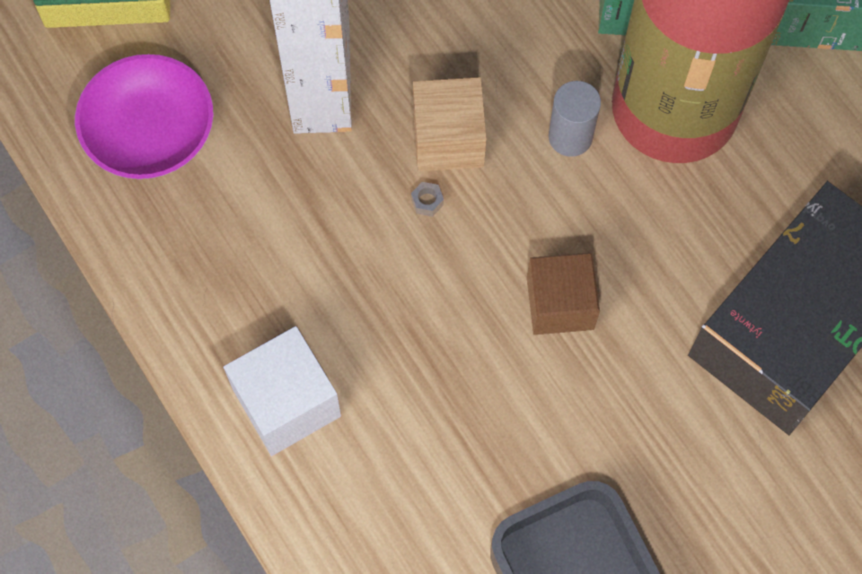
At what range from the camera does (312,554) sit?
3.278ft

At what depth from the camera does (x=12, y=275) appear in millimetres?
1761

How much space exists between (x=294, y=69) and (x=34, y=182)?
20.6cm

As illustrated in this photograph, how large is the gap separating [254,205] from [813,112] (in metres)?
0.39

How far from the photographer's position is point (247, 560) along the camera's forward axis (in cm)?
165.5

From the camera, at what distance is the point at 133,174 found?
1063 mm

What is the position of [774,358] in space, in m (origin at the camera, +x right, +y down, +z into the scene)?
(0.209, 0.043, 0.980)

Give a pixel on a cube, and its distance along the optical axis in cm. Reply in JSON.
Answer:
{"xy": [283, 391], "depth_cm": 98.2}

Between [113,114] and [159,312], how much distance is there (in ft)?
0.48

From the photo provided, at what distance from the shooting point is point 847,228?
101.0 cm

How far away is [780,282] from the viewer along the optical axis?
3.272 ft

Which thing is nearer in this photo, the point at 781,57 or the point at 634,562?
the point at 634,562

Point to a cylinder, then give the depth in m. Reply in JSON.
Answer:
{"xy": [574, 118], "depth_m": 1.044}

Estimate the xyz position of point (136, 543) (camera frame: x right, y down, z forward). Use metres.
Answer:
(-0.303, 0.264, 1.661)

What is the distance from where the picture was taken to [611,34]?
1.12 meters

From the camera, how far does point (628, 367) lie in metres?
1.04

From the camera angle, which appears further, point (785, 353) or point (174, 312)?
point (174, 312)

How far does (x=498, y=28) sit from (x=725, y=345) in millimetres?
291
